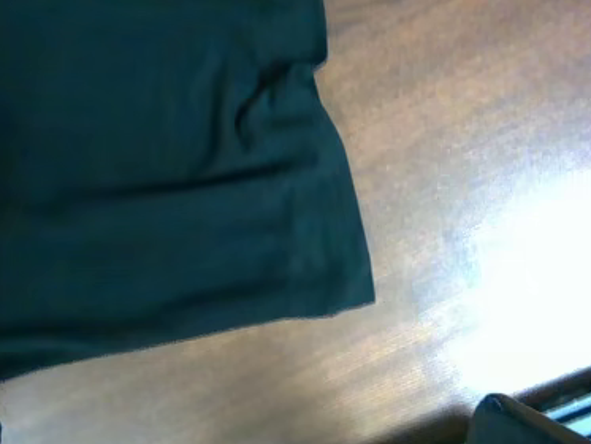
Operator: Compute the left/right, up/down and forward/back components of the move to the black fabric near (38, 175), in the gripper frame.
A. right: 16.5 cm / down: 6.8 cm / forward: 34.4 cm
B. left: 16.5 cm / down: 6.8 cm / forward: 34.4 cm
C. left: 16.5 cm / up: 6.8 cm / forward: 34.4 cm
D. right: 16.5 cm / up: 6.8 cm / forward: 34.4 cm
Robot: B
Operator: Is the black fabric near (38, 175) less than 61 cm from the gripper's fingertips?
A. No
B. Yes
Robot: B
